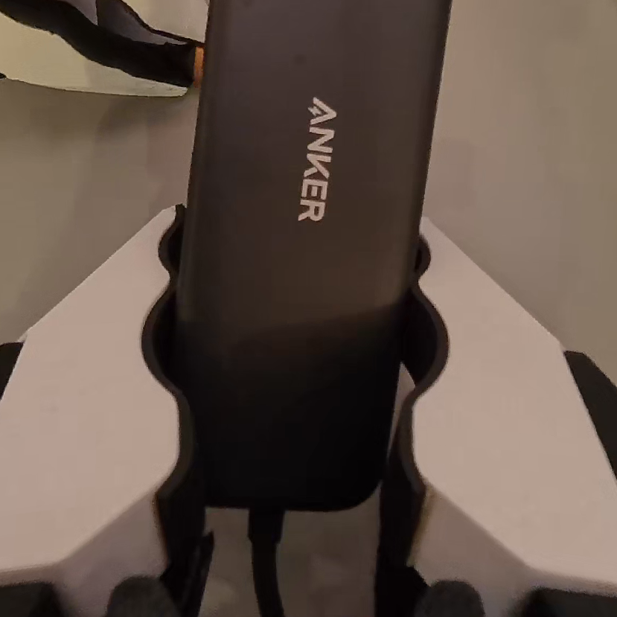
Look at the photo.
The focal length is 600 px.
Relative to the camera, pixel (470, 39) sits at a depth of 7.5 inches.
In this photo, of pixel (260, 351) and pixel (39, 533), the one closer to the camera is pixel (39, 533).
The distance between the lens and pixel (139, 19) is 6.7 inches.
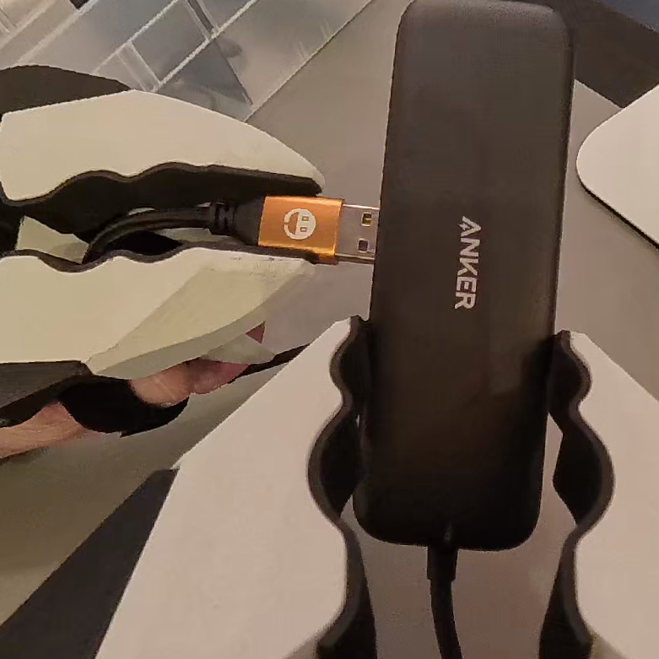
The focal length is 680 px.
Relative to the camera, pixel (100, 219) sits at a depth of 7.7 inches.
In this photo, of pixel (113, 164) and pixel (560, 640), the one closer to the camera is pixel (560, 640).
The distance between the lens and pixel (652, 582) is 2.7 inches.
